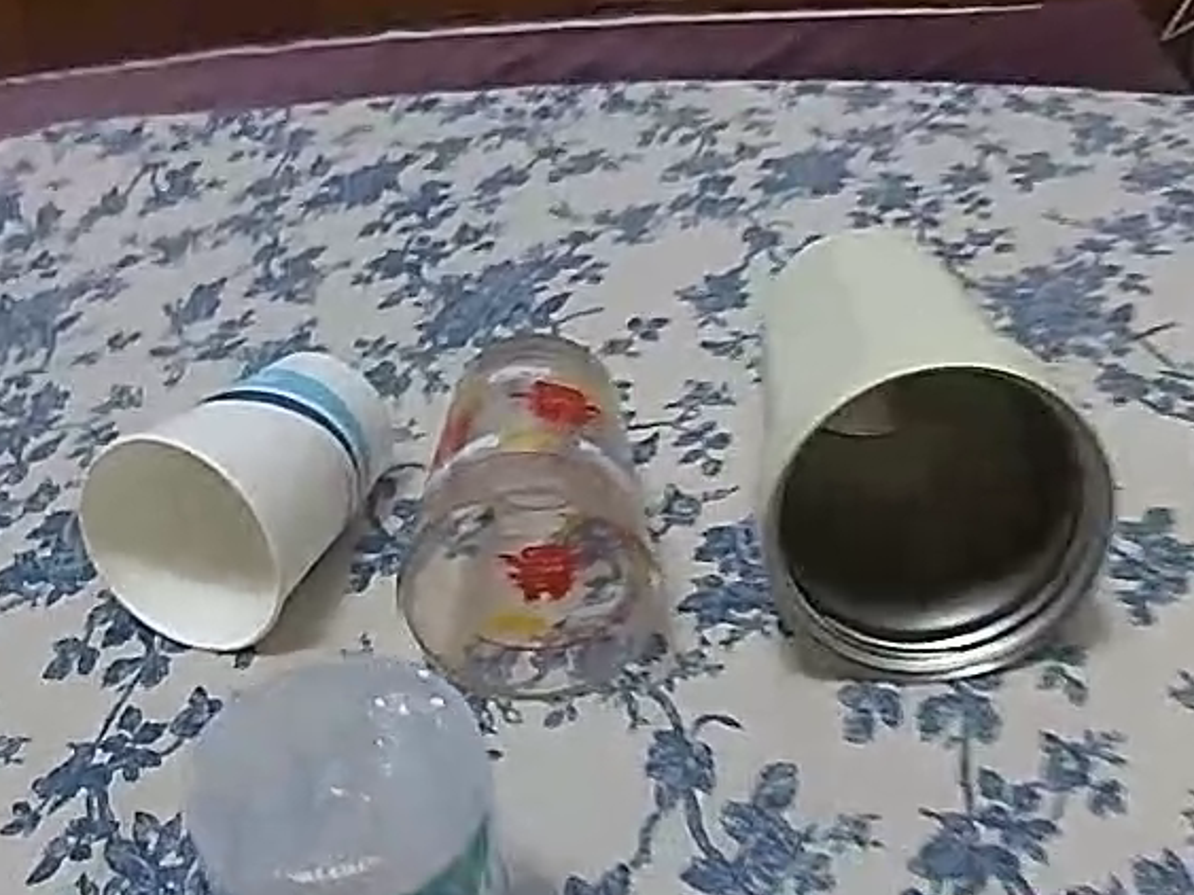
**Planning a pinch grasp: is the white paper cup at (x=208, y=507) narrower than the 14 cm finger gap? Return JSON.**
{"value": true}

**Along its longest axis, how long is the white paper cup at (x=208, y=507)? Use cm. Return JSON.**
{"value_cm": 10.0}

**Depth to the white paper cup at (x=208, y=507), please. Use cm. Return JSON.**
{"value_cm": 36.3}

